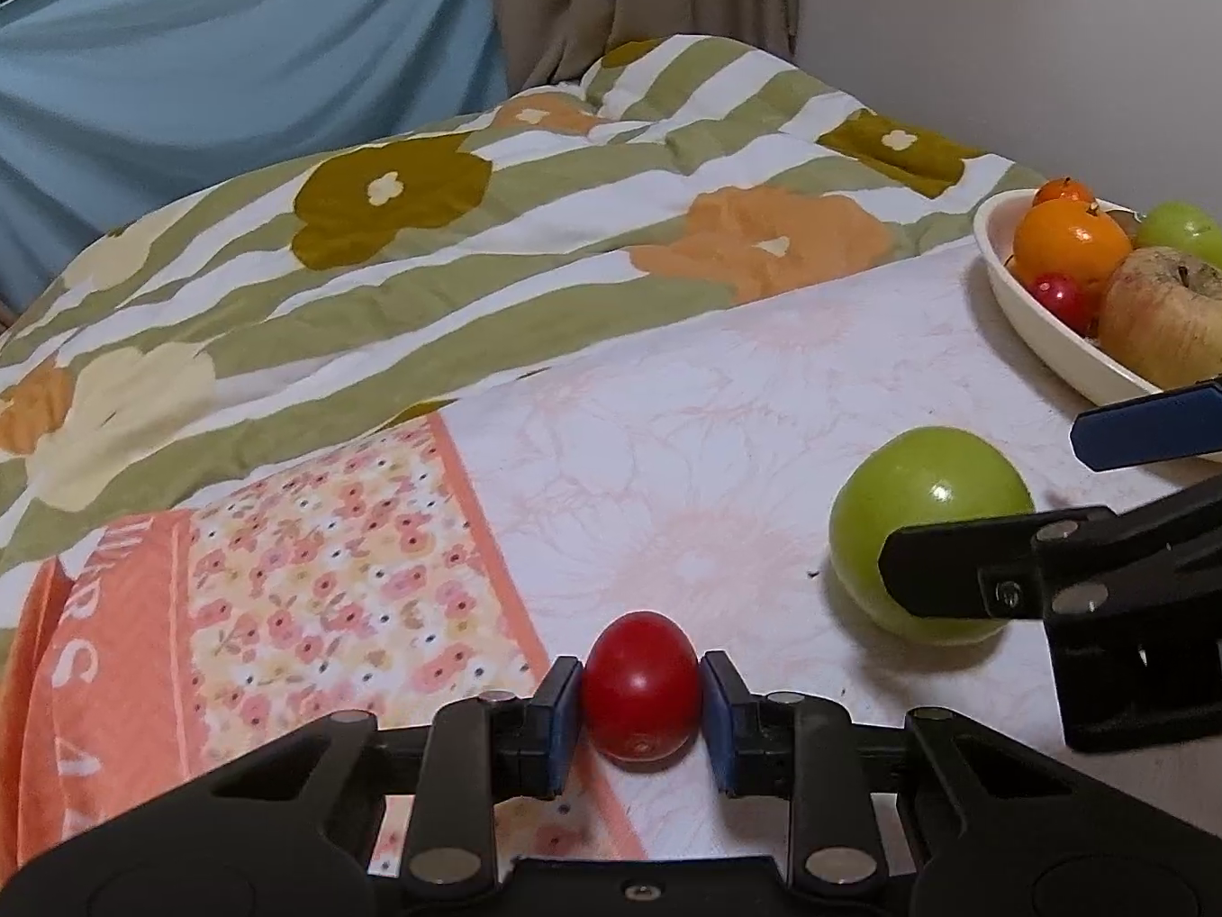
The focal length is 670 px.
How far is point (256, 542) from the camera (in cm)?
20.5
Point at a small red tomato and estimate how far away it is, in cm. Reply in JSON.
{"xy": [641, 696], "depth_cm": 13.7}
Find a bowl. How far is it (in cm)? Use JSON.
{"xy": [1049, 327], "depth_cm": 21.0}
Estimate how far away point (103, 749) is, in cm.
15.1
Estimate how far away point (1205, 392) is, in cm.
12.0
